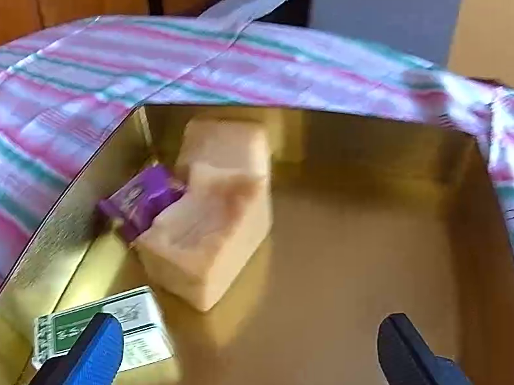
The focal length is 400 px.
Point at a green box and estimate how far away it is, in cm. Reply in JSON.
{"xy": [141, 314], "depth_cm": 19.3}
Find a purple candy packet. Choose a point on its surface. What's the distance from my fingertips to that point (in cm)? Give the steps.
Where the fingertips would meet: at (252, 316), depth ≈ 12.9 cm
Purple candy packet: at (143, 201), depth ≈ 26.3 cm
Ahead = object depth − fingertip depth = 26.3 − 12.9 = 13.4 cm
Right of the fingertips ≈ -7.3 cm
Down from the fingertips ≈ -4.1 cm
Total distance = √(ahead² + right² + down²) = √(13.4² + (-7.3)² + (-4.1)²) = 15.8 cm
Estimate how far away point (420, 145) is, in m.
0.28
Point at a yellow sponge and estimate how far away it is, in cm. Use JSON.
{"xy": [220, 228], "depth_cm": 22.1}
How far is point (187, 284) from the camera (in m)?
0.22
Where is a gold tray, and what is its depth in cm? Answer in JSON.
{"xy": [485, 208], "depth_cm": 23.1}
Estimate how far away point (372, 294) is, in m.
0.24
